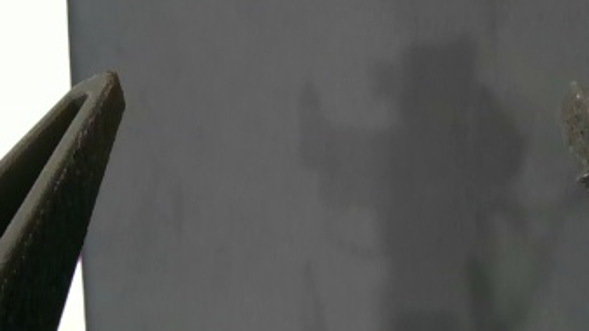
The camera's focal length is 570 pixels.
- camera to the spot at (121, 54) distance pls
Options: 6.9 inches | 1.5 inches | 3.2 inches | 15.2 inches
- 15.2 inches
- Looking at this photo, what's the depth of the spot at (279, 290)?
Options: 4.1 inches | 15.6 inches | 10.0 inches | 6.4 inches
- 15.6 inches
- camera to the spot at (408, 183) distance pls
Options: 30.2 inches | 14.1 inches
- 14.1 inches
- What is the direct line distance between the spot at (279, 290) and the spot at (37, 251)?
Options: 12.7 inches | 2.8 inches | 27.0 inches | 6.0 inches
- 12.7 inches
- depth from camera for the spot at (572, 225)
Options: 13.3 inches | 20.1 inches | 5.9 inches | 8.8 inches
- 13.3 inches
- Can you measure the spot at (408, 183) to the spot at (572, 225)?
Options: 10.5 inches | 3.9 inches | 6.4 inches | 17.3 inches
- 3.9 inches
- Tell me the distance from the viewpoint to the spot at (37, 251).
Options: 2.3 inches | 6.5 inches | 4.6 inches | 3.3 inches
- 3.3 inches
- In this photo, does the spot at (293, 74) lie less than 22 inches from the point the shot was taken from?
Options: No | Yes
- Yes
